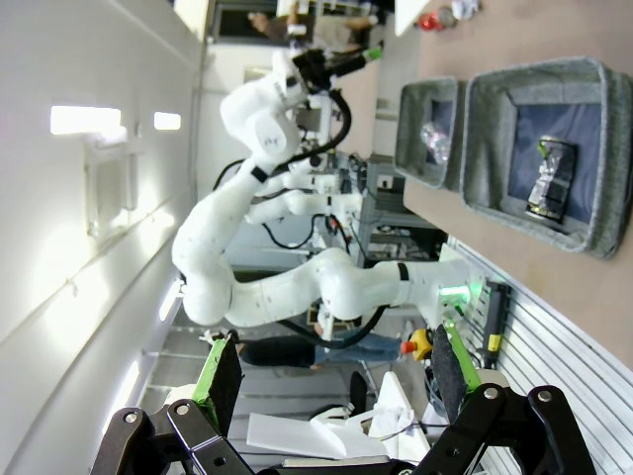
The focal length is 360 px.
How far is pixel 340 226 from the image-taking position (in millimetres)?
2202

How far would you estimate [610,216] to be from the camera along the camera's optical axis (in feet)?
0.986

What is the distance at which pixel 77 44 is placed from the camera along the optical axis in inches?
72.18

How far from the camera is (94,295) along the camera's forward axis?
2.388 m

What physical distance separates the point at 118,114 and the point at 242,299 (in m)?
2.735

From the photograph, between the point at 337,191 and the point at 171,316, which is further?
the point at 171,316

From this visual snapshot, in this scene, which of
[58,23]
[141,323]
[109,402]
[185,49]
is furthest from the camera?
[185,49]

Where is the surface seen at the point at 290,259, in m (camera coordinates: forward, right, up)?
(6.224, -0.432, -0.240)

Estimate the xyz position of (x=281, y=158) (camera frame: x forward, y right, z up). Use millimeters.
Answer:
(737, -71, 180)

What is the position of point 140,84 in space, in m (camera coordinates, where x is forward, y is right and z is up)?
(3.071, -1.735, 1.602)

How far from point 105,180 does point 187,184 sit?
2448 millimetres

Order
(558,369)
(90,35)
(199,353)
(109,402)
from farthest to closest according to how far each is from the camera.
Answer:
(199,353) → (109,402) → (90,35) → (558,369)

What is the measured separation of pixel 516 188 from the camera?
51.9 cm

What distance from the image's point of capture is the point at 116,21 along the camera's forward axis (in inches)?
90.29

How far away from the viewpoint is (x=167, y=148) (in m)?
4.109

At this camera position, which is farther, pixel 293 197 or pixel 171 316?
pixel 171 316

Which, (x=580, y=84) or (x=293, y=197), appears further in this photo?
(x=293, y=197)

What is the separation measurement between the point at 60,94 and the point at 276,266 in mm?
4759

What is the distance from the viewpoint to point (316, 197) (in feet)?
6.666

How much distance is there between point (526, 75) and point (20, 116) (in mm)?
2209

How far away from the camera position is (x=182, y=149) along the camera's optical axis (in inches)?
184.48

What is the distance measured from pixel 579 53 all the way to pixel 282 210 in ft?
5.565

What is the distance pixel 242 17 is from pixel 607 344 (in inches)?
234.00
